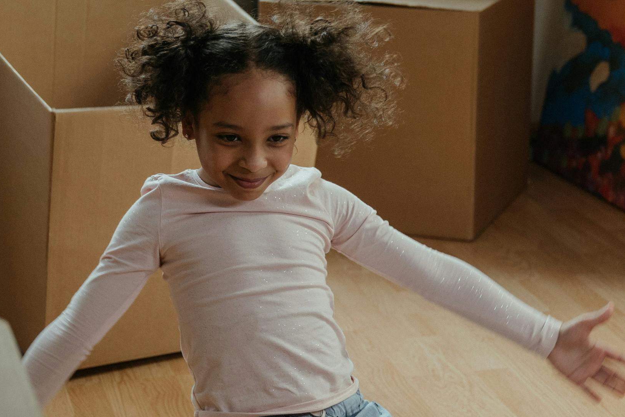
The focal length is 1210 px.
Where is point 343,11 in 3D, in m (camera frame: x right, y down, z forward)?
(0.06, -0.36, 2.27)

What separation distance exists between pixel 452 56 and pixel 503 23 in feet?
0.59

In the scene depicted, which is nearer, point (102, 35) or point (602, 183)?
point (102, 35)

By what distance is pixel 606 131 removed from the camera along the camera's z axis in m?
2.75

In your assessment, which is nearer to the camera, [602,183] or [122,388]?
[122,388]

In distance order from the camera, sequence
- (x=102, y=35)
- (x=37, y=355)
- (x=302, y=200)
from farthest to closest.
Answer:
(x=102, y=35) → (x=302, y=200) → (x=37, y=355)

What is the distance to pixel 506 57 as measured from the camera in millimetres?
2543

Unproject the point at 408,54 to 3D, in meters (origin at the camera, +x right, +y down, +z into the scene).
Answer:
(0.19, -0.30, 2.41)

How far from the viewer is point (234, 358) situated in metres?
1.33

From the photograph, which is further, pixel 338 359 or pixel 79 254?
pixel 79 254

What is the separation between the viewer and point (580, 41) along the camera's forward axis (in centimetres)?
288

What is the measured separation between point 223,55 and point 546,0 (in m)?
1.87

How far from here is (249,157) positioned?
4.36 feet

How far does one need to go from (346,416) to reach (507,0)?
1.35 metres

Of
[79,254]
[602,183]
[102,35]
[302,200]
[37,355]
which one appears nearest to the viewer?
[37,355]

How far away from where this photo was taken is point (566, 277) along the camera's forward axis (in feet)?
7.67

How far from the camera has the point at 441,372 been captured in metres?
1.93

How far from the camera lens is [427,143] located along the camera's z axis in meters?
2.46

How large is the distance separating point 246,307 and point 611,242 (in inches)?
53.4

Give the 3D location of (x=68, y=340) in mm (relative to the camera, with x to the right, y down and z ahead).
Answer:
(-240, 129, 1171)

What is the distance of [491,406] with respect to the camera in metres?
1.82

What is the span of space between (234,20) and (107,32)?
1.65 ft

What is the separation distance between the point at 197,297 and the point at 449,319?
2.81 ft
